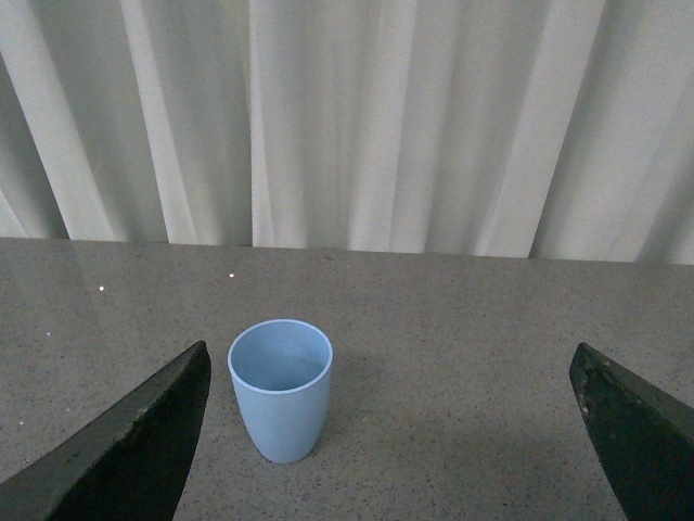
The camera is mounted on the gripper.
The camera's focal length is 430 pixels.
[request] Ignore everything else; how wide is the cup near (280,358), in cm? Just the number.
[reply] 7.1
